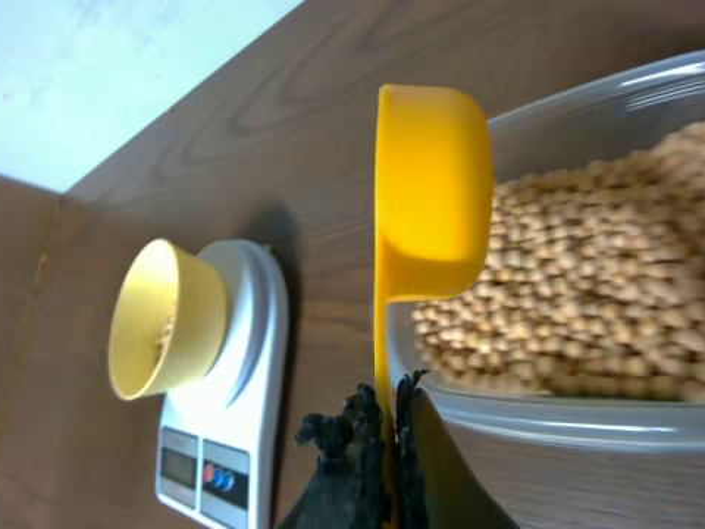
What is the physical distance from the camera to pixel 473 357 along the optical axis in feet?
0.625

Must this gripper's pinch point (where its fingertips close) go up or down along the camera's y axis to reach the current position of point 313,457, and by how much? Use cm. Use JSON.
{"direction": "down", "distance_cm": 9.3}

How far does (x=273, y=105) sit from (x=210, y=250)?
16.8cm

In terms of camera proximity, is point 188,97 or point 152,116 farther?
point 152,116

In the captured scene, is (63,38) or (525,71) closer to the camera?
(525,71)

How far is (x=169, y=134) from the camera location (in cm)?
66.5

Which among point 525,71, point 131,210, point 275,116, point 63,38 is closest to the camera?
point 525,71

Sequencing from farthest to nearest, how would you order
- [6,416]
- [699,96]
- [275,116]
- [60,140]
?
[6,416] > [60,140] > [275,116] > [699,96]

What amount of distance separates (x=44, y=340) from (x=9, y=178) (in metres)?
0.364

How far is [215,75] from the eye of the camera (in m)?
0.600

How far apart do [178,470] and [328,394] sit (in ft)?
0.561

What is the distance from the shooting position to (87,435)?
0.608 meters

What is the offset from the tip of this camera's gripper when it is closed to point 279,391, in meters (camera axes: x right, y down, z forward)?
(-0.056, 0.057, 0.251)

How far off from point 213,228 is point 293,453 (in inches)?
10.25

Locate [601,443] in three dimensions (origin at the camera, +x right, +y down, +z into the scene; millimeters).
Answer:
(74, 53, 137)

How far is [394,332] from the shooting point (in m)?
0.203

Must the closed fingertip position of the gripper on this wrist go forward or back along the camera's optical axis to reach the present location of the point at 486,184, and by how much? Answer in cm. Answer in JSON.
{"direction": "forward", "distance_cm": 2.0}

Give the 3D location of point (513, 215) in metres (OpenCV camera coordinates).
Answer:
(0.069, -0.021, 0.202)

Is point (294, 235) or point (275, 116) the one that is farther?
point (275, 116)

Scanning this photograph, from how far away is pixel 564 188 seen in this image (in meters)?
0.191

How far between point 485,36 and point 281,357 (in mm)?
259

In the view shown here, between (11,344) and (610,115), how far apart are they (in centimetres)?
111.4

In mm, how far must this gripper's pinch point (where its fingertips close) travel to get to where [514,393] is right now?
97

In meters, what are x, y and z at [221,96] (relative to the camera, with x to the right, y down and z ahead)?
(-0.156, -0.201, 0.574)

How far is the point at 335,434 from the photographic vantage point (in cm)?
8.0

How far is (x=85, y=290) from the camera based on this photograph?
760 mm

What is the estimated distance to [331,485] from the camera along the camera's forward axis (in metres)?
0.066
